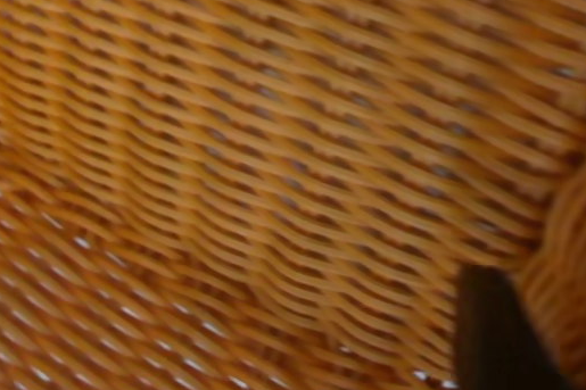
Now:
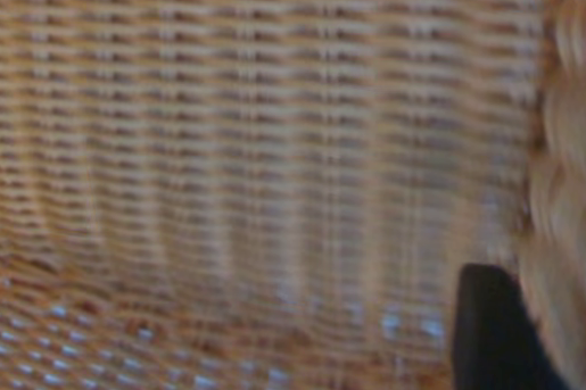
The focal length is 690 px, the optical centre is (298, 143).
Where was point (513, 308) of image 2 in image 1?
on the gripper
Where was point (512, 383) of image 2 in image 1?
on the gripper
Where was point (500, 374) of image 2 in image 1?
on the gripper
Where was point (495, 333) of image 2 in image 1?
on the gripper
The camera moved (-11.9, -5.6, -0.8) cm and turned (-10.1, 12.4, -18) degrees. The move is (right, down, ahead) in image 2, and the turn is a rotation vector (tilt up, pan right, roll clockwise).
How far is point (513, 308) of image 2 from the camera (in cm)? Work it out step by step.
Same point in image 1: it moves with the camera, so can't triangulate
Depth ≈ 10.7 cm
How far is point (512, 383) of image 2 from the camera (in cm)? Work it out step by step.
Same point in image 1: it moves with the camera, so can't triangulate
Depth ≈ 8.8 cm
